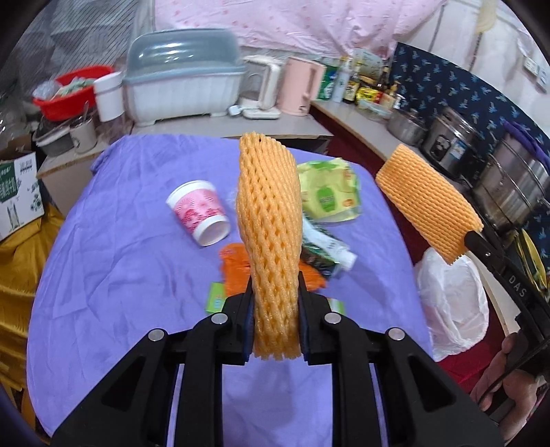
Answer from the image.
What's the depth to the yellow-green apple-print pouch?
36 centimeters.
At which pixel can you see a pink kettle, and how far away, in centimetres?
(303,86), 69 centimeters
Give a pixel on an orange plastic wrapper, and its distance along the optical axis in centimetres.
(237,265), 22 centimeters
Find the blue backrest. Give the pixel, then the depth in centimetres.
Not in view.
